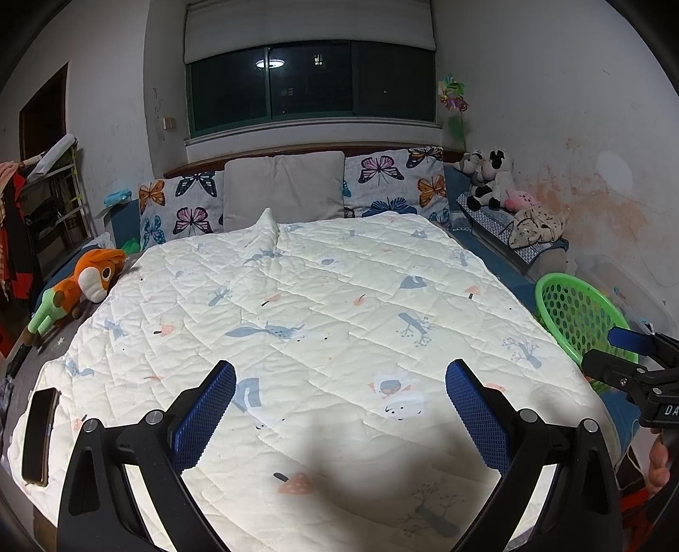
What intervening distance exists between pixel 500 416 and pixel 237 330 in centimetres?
31.5

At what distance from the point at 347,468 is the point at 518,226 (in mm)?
1157

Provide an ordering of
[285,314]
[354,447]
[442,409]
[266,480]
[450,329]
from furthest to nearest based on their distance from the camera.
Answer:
[285,314], [450,329], [442,409], [354,447], [266,480]

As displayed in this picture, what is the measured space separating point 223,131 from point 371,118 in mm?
1142

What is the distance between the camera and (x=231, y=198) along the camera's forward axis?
1.107 metres

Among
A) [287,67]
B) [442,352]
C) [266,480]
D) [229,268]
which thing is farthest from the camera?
[287,67]

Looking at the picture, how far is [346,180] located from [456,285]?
0.932 metres

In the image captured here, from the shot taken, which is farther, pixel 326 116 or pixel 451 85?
pixel 326 116

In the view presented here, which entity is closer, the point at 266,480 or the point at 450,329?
the point at 266,480

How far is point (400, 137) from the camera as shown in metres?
1.775

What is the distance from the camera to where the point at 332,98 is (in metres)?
1.651

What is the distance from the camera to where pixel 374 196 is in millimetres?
1160

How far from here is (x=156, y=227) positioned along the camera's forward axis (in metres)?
1.049

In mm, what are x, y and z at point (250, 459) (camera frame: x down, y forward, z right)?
(148, 182, -77)

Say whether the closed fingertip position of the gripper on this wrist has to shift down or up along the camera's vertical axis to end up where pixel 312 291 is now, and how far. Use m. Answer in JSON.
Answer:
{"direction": "up", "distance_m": 0.032}

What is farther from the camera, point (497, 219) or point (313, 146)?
point (313, 146)

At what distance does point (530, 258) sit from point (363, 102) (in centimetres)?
168.0

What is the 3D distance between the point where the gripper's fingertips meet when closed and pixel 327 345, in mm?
169

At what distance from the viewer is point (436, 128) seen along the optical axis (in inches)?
68.84

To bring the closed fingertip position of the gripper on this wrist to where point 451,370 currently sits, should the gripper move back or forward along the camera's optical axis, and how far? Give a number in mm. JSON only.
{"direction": "back", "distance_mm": 28}

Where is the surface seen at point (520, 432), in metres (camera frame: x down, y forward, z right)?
(0.044, 0.056, 0.055)

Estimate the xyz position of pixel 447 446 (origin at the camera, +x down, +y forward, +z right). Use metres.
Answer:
(0.138, 0.185, 0.096)

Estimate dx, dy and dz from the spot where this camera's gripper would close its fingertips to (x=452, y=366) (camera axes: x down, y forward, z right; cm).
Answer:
(-0.1, -2.8, 5.0)

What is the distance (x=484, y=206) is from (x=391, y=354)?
4.130 feet

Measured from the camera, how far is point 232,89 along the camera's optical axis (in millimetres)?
1485

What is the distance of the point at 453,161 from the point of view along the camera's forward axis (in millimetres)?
1315

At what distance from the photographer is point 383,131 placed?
174.1 centimetres
